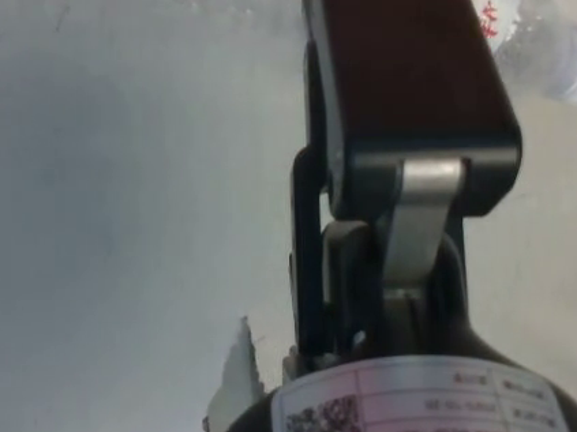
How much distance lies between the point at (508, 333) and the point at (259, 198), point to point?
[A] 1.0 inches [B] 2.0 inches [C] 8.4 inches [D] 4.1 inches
C
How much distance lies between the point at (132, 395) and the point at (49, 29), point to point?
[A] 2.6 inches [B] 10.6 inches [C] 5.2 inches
B
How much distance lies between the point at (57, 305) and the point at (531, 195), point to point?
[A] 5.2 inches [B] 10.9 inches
B
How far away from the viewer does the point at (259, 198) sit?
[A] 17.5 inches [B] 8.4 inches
A
